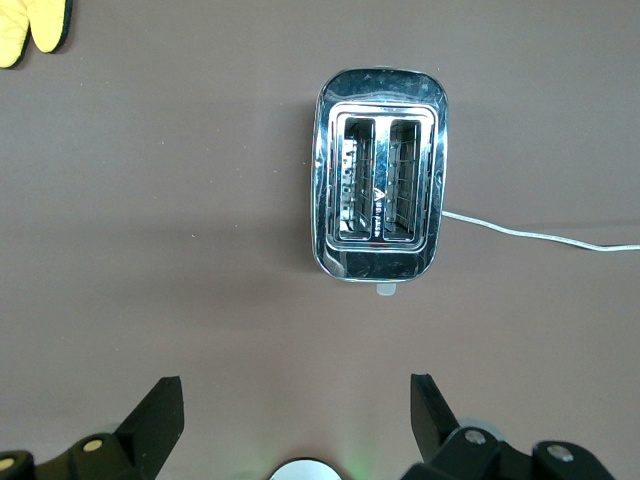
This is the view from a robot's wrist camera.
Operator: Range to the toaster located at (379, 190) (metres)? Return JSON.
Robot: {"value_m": 0.451}
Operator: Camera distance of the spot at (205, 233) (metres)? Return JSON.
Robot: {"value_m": 0.640}
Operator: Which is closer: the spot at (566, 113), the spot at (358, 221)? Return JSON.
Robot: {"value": "spot at (358, 221)"}
